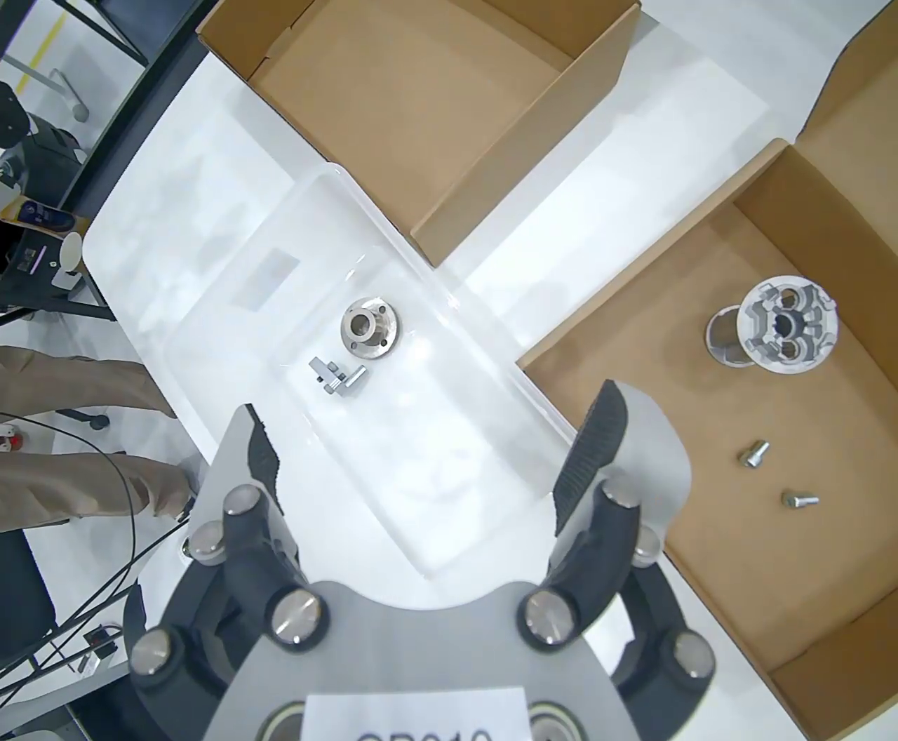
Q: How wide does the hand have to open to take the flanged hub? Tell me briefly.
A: 5.6 centimeters or so.
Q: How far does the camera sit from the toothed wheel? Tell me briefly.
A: The camera is 18.2 centimeters from the toothed wheel.
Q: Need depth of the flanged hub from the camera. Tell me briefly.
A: Around 29.2 centimeters.
